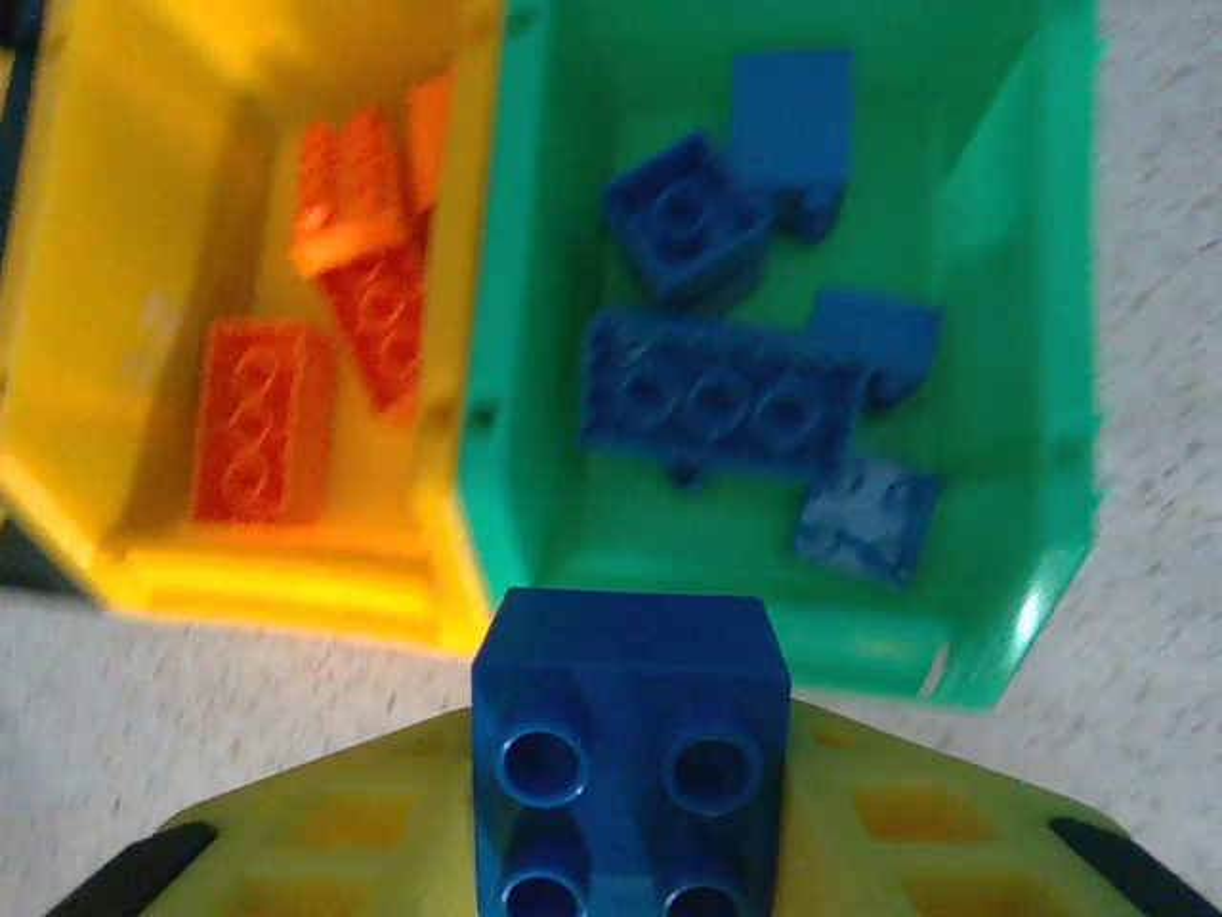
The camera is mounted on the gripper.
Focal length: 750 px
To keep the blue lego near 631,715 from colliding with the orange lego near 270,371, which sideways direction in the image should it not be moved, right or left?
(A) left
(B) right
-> A
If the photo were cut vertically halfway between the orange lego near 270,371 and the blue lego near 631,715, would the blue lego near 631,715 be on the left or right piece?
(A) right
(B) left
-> A
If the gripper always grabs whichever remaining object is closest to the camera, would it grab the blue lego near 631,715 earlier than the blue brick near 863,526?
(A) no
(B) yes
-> B
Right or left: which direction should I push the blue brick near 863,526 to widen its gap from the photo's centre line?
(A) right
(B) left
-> A
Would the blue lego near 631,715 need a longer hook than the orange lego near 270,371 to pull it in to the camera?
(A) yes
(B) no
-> B
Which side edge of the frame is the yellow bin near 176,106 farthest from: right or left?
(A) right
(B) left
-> A
